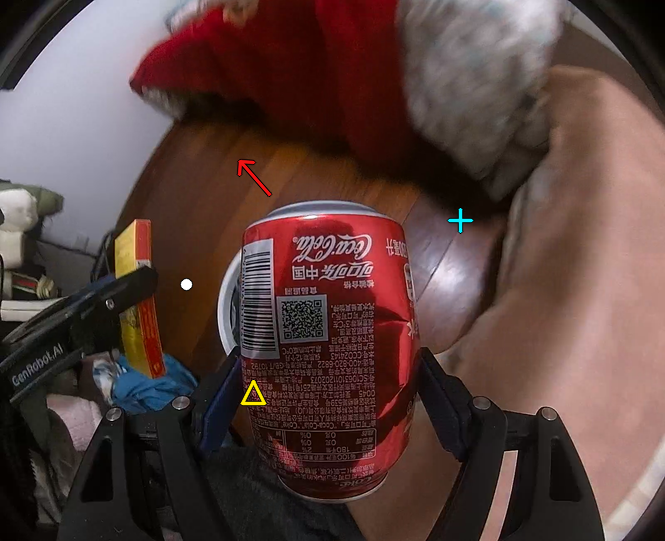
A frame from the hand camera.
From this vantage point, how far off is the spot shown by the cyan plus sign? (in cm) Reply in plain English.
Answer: From the lens, the spot shown by the cyan plus sign is about 54.0 cm away.
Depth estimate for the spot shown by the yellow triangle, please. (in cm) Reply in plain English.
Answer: The range from the camera to the spot shown by the yellow triangle is 8.8 cm.
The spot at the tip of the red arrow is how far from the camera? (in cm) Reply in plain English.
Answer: The camera sees the spot at the tip of the red arrow at a depth of 82.2 cm.
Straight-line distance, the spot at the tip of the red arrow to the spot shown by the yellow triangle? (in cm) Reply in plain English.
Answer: The Euclidean distance from the spot at the tip of the red arrow to the spot shown by the yellow triangle measures 92.9 cm.
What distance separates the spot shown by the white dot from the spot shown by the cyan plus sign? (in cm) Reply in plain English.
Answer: The direct distance between the spot shown by the white dot and the spot shown by the cyan plus sign works out to 87.9 cm.
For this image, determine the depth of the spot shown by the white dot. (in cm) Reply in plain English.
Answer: The distance between the lens and the spot shown by the white dot is 81.5 cm.
